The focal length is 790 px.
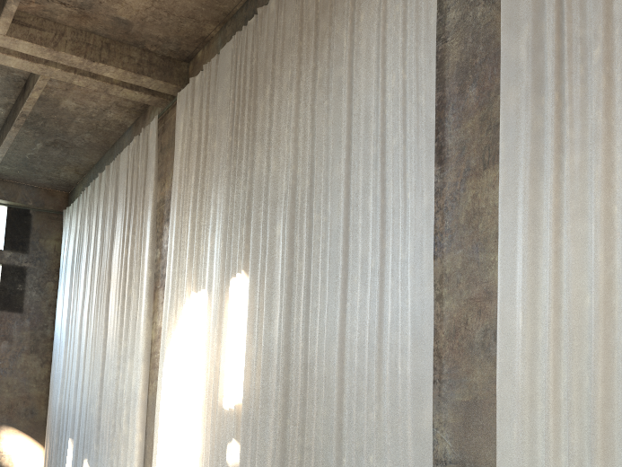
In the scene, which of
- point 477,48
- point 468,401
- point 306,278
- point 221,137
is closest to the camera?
point 468,401

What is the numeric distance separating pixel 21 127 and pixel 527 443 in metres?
16.0

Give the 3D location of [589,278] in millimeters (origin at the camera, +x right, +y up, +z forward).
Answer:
(2239, -371, 6436)

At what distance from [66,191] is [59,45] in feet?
30.8

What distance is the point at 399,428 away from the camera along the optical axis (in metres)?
8.04

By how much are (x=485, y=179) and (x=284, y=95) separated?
4.62 meters

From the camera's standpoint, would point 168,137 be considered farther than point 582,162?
Yes

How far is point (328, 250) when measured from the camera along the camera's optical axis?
9886mm

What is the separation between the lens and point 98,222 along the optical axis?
64.4ft

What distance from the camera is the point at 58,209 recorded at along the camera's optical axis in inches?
920

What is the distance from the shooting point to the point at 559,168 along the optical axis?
6.91 m

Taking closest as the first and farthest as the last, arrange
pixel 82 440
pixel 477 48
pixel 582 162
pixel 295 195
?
pixel 582 162 → pixel 477 48 → pixel 295 195 → pixel 82 440

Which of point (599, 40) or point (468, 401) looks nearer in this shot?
point (599, 40)

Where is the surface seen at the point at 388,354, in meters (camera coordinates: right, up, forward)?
(0.83, -1.29, 8.41)

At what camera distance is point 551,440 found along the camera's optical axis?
626 centimetres

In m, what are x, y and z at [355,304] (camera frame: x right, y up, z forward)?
(0.52, -0.83, 9.21)

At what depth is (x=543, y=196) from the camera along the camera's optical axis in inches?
279

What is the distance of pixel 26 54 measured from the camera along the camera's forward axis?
1514cm

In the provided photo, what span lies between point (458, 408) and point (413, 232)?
6.42 feet

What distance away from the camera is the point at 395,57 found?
9410 millimetres

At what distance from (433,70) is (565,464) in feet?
14.7

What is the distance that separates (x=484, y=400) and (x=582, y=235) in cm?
180

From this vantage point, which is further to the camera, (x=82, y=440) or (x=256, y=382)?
(x=82, y=440)
